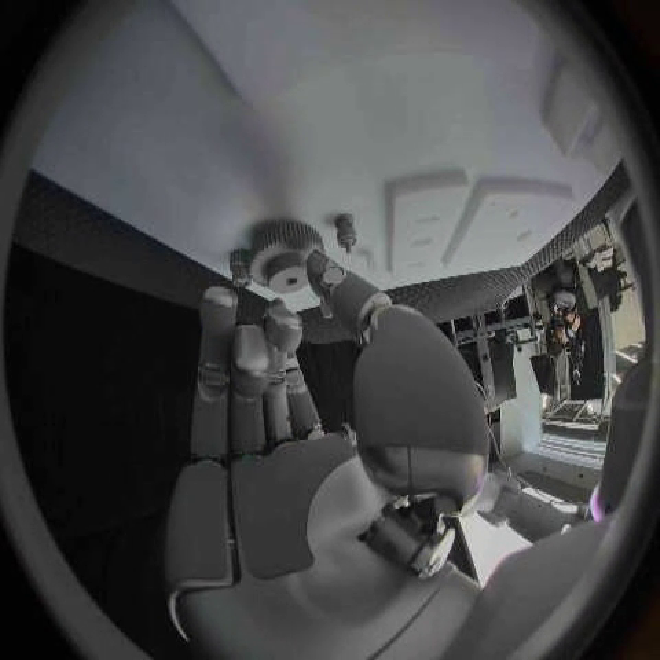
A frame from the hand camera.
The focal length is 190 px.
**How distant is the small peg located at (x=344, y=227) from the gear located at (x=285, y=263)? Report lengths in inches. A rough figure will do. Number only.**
2

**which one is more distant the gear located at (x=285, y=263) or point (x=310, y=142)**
gear located at (x=285, y=263)

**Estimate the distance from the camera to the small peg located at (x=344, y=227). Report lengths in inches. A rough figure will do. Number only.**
5

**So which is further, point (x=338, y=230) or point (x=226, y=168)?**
point (x=338, y=230)

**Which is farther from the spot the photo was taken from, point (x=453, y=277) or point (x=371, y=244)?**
point (x=453, y=277)

